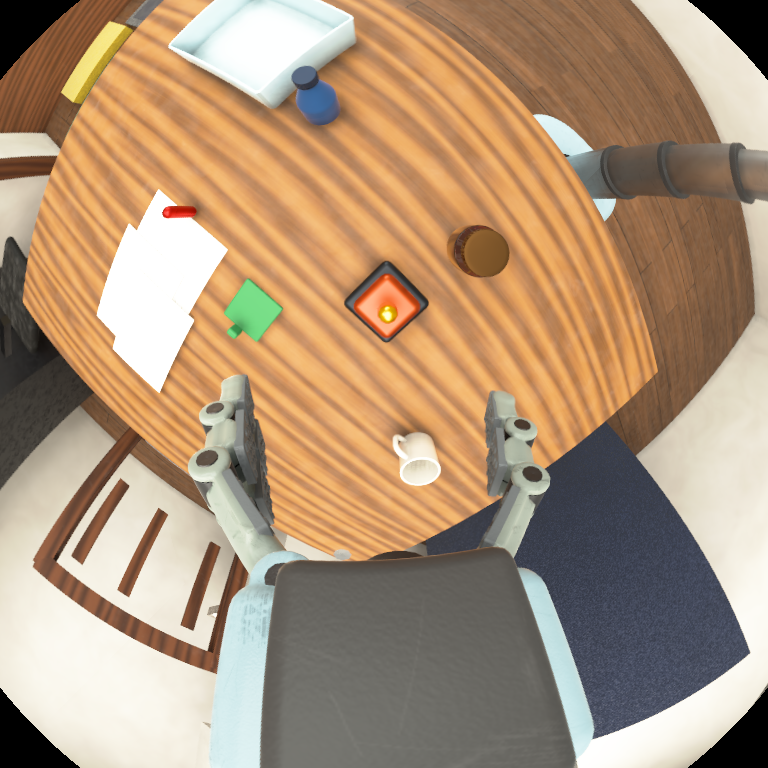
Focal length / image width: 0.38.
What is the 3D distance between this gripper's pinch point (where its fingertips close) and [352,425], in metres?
0.495

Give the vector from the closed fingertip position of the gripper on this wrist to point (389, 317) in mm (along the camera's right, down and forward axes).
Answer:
(14, -109, 274)

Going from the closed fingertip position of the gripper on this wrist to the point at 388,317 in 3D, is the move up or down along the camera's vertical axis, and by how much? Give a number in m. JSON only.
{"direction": "up", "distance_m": 0.109}

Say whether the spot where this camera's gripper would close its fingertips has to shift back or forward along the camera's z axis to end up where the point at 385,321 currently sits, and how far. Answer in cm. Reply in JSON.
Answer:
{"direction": "forward", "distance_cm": 27.9}

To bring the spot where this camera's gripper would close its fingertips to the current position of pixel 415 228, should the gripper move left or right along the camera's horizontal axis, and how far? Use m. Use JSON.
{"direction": "right", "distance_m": 0.057}

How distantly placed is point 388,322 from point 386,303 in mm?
29

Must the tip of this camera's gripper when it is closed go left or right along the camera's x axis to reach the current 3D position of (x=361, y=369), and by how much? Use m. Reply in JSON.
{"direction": "left", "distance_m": 0.038}

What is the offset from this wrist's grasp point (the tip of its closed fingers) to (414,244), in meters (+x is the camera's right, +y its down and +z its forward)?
(0.056, -0.245, 0.306)

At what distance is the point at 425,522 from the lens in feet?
2.687

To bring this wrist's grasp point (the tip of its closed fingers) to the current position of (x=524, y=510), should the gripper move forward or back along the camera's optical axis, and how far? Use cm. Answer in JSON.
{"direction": "back", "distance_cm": 6.3}

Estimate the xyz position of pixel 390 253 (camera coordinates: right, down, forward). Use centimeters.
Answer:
(1.1, -21.7, 45.9)

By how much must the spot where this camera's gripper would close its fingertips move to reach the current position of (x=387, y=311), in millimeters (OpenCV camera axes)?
(11, -117, 271)

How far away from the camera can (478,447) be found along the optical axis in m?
0.671

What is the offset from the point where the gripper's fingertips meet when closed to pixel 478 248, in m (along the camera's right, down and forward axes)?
(0.139, -0.204, 0.227)

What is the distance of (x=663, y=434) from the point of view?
1673mm

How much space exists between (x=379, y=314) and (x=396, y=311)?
0.083ft

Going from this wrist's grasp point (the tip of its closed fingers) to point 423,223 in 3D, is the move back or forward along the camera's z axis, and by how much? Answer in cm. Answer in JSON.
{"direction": "forward", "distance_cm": 28.8}

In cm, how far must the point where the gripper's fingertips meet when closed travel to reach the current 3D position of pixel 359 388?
44.2

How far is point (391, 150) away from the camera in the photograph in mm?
370

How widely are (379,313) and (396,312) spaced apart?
0.082 ft
